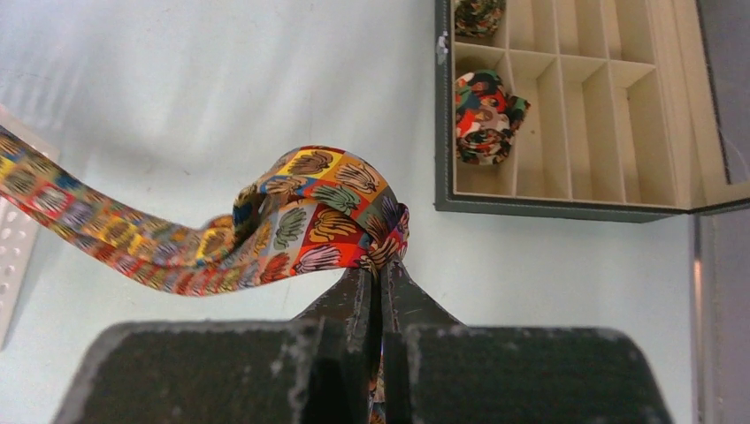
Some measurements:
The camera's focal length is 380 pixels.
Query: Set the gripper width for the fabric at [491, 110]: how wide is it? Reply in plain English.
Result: The fabric at [491, 110] has a width of 65 mm.
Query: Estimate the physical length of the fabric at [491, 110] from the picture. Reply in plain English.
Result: Tip to tip, the fabric at [491, 110] measures about 94 mm.
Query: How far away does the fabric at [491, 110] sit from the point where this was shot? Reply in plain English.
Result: The fabric at [491, 110] sits 350 mm from the camera.
